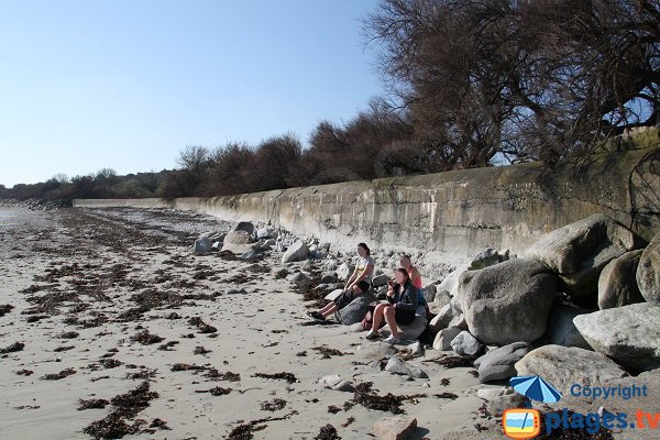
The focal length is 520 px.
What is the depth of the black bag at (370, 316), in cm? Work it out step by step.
Edge pixels: (376, 301), (364, 330)
Real size ≈ 34.6 cm
Size in pixels = √((376 − 364)² + (330 − 301)²) = 31 px
Depth = focal length × real size ÷ size in pixels = 520 × 34.6 ÷ 31 = 580.4 cm
